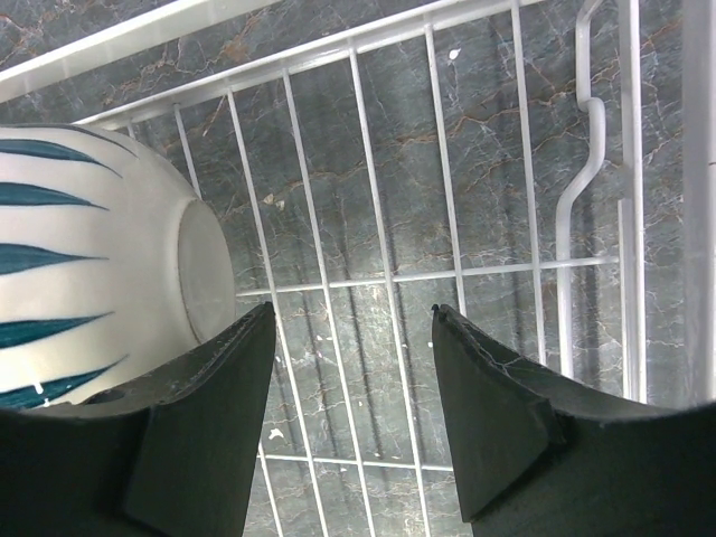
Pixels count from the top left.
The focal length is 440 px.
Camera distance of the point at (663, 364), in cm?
About 18.5 cm.

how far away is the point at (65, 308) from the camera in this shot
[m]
Around 0.105 m.

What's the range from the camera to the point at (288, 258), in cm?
It's roughly 23.2 cm from the lens.

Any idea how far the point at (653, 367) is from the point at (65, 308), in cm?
About 21.8 cm.

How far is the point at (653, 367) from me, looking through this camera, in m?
Depth: 0.187 m.

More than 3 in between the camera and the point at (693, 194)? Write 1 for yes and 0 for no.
1

